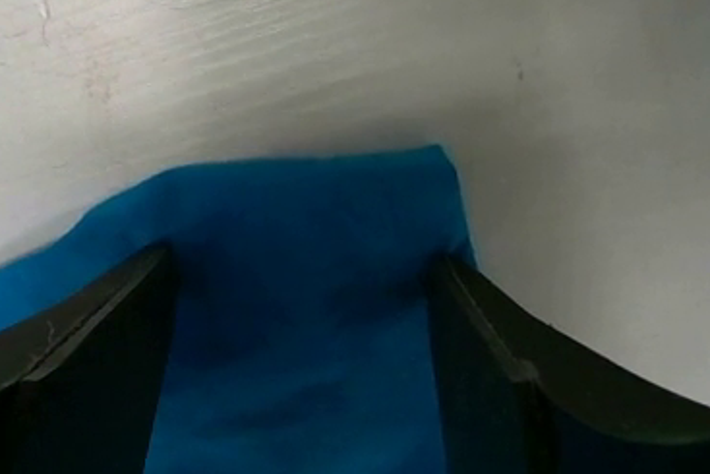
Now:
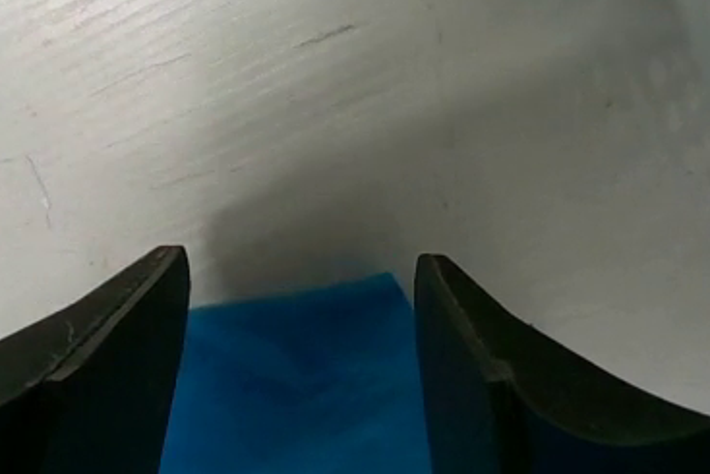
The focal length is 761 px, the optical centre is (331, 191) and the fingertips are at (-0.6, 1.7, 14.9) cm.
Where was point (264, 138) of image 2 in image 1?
out of view
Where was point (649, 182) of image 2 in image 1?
out of view
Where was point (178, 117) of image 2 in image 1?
out of view
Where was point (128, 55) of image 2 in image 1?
out of view
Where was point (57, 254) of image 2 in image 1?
[50, 76]
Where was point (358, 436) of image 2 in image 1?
[377, 337]
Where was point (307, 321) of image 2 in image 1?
[338, 192]
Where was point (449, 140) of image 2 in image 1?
out of view
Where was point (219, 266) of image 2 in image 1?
[247, 111]
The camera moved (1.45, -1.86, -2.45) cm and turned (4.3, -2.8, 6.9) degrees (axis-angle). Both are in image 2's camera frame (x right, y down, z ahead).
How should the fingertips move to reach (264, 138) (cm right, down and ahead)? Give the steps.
Match in image 1: out of view, so can't triangulate
Estimated depth ≈ 16.1 cm
Right of the camera = (x - centre x) * depth / focal length = (264 - 331) * 16.1 / 761 = -1.4 cm
Down from the camera = (y - centre y) * depth / focal length = (138 - 191) * 16.1 / 761 = -1.1 cm
Offset = (right, down, depth) - fingertips = (-1.4, -1.1, 16.1) - (-0.6, 1.7, 14.9) = (-0.8, -2.8, 1.2) cm
Between the fingers? no
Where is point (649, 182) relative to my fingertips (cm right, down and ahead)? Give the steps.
Match in image 1: out of view, so can't triangulate
Estimated depth ≈ 16.2 cm
Right of the camera = (x - centre x) * depth / focal length = (649 - 331) * 16.2 / 761 = 6.8 cm
Down from the camera = (y - centre y) * depth / focal length = (182 - 191) * 16.2 / 761 = -0.2 cm
Offset = (right, down, depth) - fingertips = (6.8, -0.2, 16.2) - (-0.6, 1.7, 14.9) = (7.4, -1.9, 1.3) cm
Between the fingers? no
